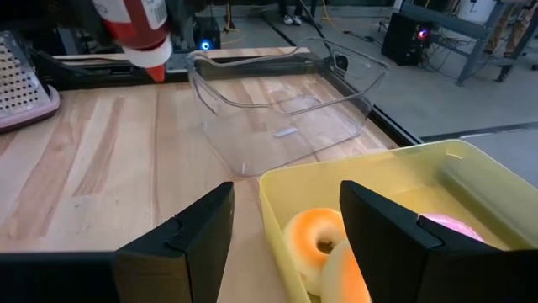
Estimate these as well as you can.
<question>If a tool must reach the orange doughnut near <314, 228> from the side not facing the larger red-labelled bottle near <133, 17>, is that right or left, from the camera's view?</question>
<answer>right</answer>
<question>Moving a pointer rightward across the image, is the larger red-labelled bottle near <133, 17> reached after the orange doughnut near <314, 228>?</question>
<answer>no</answer>
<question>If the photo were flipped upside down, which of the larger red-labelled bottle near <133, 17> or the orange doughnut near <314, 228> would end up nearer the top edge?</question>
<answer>the orange doughnut</answer>
